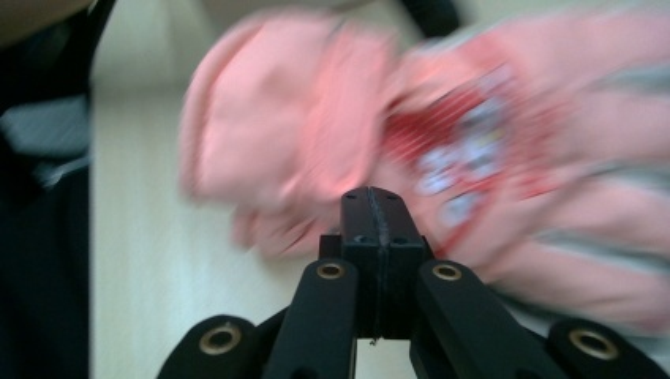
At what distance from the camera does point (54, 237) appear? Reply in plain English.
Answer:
Point (54, 237) sits 28.9 centimetres from the camera.
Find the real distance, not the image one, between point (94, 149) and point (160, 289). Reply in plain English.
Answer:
The segment joining point (94, 149) and point (160, 289) has a length of 14.4 centimetres.
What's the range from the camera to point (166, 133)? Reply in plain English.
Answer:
Point (166, 133) has a depth from the camera of 26.0 centimetres.
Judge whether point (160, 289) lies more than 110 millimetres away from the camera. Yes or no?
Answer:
yes
